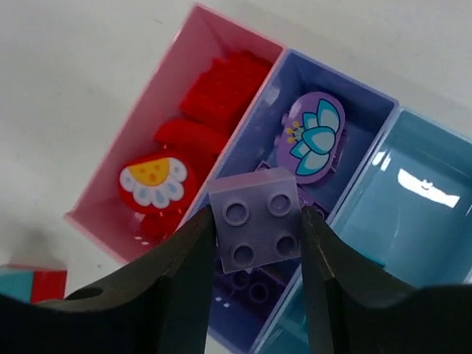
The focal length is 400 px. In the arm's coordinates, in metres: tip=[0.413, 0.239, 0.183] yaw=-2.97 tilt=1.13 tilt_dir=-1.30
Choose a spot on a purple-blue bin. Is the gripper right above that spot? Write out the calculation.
Purple-blue bin: pixel (241, 313)
Going straight down, the gripper lands at: (259, 215)
Offset right in the image ~ -0.045 m
Offset up in the image ~ -0.049 m
Image right, in the arm's axes = (cos(yaw), sin(yaw)) = (cos(-2.97), sin(-2.97)) = (-0.985, -0.171)
Image up, in the arm's axes = (-sin(yaw), cos(yaw)) = (0.171, -0.985)
Move = offset right * image right + offset up * image up = -0.045 * (-0.985, -0.171) + (-0.049) * (0.171, -0.985) = (0.036, 0.056) m
Target = tip + move = (0.413, 0.239) + (0.036, 0.056) = (0.449, 0.295) m
Length of the move = sqrt(0.036**2 + 0.056**2) = 0.067 m
Lined up (within 0.02 m)? 0.067 >= 0.02, so no
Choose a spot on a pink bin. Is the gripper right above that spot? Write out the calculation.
Pink bin: pixel (209, 35)
Going straight down, the gripper lands at: (259, 215)
Offset right in the image ~ -0.063 m
Offset up in the image ~ 0.143 m
Image right, in the arm's axes = (cos(yaw), sin(yaw)) = (cos(-2.97), sin(-2.97)) = (-0.985, -0.171)
Image up, in the arm's axes = (-sin(yaw), cos(yaw)) = (0.171, -0.985)
Move = offset right * image right + offset up * image up = -0.063 * (-0.985, -0.171) + 0.143 * (0.171, -0.985) = (0.087, -0.130) m
Target = tip + move = (0.413, 0.239) + (0.087, -0.130) = (0.500, 0.109) m
Length of the move = sqrt(0.087**2 + (-0.130)**2) = 0.156 m
Lined up (within 0.02 m)? 0.156 >= 0.02, so no
